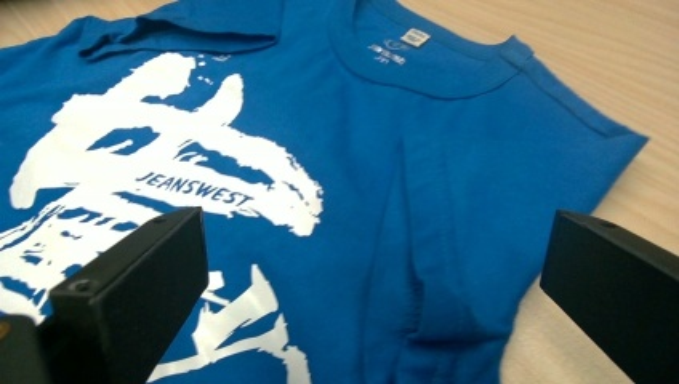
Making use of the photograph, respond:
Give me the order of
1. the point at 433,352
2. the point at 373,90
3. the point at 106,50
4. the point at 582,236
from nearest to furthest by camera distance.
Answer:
the point at 582,236, the point at 433,352, the point at 373,90, the point at 106,50

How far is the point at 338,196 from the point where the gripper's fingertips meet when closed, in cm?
4.1

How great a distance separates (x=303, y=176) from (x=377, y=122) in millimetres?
50

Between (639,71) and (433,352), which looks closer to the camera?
(433,352)

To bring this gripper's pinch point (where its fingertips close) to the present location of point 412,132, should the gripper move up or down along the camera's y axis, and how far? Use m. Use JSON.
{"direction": "up", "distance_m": 0.036}

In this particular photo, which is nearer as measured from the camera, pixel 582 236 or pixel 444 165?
pixel 582 236

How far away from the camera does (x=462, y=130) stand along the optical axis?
0.568 feet

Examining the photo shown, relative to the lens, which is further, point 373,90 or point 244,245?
point 373,90

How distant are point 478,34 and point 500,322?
0.612ft

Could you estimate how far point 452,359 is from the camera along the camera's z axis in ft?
0.376

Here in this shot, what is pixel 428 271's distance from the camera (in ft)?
0.427

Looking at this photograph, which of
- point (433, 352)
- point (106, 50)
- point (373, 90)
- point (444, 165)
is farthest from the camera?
point (106, 50)

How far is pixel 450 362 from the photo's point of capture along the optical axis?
0.114m

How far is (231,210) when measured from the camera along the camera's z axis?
0.148 meters

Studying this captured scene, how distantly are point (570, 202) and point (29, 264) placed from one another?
22.1 cm

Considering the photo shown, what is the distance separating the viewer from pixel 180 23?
22.2 cm

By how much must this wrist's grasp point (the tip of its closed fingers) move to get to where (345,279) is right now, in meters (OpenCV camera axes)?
(-0.007, 0.026, 0.019)

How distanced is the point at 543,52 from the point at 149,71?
0.790 feet

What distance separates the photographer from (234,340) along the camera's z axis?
0.118 metres

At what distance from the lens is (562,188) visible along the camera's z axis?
152 mm

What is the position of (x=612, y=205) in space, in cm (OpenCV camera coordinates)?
(11.9, 0.6, 15.0)

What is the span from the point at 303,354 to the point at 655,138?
197mm

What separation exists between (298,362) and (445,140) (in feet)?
0.388

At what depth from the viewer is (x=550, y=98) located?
0.186 m

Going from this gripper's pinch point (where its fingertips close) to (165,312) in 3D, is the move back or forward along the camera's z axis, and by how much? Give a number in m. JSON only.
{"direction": "back", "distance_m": 0.043}

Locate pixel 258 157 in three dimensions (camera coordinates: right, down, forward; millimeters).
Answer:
(-38, -16, 166)

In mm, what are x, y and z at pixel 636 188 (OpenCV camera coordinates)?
(134, -2, 155)
